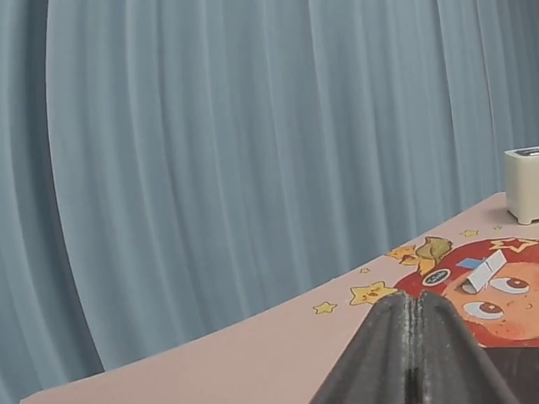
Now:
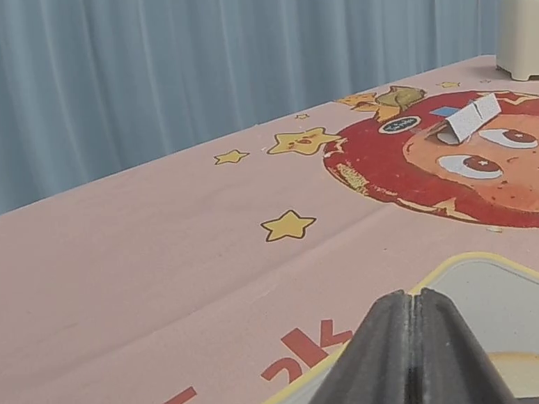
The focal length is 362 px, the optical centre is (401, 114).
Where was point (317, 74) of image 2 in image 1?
[357, 211]
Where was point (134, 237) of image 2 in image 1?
[285, 366]
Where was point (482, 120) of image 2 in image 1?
[492, 272]
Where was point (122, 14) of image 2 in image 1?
[201, 173]
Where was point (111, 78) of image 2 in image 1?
[191, 224]
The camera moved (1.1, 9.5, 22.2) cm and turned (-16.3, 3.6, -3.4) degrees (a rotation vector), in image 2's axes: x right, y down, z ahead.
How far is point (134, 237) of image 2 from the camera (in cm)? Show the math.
Same point in image 1: (285, 366)
Lens distortion: too large to triangulate
Estimated depth: about 22.1 cm
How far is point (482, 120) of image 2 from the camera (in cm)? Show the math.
Same point in image 1: (492, 272)
Lens distortion: too large to triangulate
Estimated depth: about 41.4 cm
